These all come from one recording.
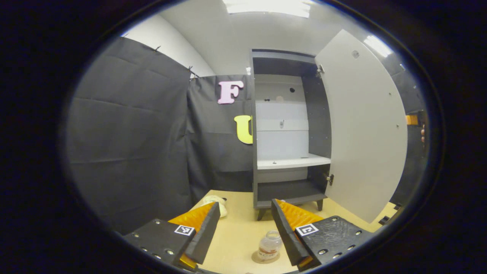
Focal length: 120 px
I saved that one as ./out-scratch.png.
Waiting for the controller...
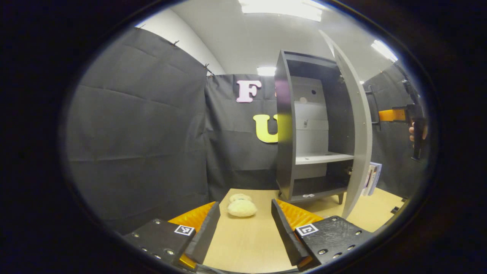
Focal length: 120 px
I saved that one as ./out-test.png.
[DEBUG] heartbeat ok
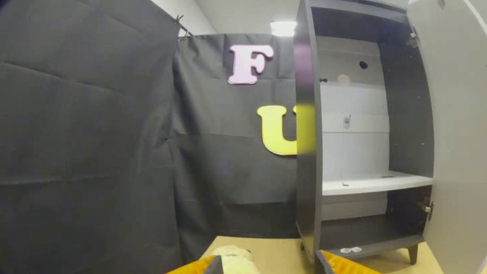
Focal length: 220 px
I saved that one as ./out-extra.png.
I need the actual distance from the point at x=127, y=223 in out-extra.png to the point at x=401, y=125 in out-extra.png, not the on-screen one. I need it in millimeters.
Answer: About 1188 mm
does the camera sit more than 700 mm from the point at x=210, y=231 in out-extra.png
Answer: Yes
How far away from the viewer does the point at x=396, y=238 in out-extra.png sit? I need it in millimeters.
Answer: About 452 mm
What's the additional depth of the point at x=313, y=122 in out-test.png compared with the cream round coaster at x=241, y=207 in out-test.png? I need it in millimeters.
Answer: About 246 mm
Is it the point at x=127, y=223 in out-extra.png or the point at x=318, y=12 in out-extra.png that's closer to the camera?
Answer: The point at x=318, y=12 in out-extra.png
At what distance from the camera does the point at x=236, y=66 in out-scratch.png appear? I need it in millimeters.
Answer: About 2854 mm
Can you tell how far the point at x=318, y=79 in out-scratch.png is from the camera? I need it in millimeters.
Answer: About 505 mm
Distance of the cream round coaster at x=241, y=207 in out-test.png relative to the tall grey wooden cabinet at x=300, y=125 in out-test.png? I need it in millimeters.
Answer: About 678 mm
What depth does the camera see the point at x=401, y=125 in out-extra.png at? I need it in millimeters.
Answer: About 623 mm
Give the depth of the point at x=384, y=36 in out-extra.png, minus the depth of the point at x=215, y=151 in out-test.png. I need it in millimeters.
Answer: -513 mm
